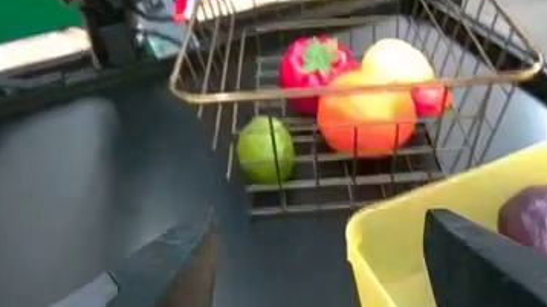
What's the distance to the spot at pixel (527, 95) from the camera position? Measure in mm.
~464 mm.
Range to the spot at pixel (223, 5)? Measure in mm.
~629 mm.
If I'm looking through this camera, how far away is the spot at pixel (283, 171)? Measure in mm.
~387 mm.
The spot at pixel (228, 289) to the spot at pixel (451, 147), how far? Measure in mm.
~219 mm.
Depth of the spot at pixel (451, 147) from the viewer? Measure in mm.
~413 mm.
Which sits further from the lens, the spot at pixel (190, 283) or the spot at pixel (228, 289)?
The spot at pixel (228, 289).
How much distance separates the camera from the spot at pixel (249, 177)? Measure in mm.
~409 mm.
